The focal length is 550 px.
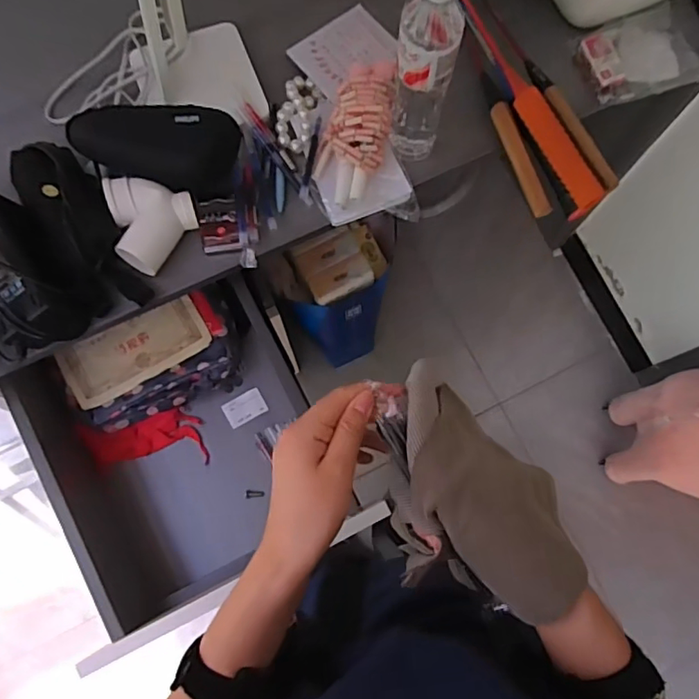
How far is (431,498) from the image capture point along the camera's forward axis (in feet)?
1.07

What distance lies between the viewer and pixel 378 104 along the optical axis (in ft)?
2.20

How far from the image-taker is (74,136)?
0.67 meters

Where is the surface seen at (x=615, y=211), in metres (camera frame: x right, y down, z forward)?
(0.632, -0.318, 1.310)

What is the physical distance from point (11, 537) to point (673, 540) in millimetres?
1658

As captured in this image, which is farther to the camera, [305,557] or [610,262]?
[610,262]

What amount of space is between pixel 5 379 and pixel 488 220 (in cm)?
119.9

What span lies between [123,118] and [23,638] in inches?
47.49

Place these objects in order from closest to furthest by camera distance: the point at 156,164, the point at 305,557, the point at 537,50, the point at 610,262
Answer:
the point at 305,557, the point at 156,164, the point at 537,50, the point at 610,262

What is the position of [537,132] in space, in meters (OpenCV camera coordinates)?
(0.231, -0.259, 0.691)

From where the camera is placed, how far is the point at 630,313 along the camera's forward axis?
1.38 metres

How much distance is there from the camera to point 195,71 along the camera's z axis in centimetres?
71.7

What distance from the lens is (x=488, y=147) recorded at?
73.6 centimetres

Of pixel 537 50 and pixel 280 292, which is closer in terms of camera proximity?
pixel 537 50

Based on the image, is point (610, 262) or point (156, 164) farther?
point (610, 262)

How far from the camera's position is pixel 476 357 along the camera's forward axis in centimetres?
145.9

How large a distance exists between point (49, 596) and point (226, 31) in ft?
4.06

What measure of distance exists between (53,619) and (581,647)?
133.9 cm

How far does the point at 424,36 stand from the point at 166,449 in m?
0.64

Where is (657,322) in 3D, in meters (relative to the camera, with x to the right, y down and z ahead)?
(0.757, -0.061, 1.324)

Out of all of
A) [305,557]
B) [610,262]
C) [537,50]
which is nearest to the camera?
[305,557]

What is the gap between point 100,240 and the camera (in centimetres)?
63.8

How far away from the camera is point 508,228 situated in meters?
1.52
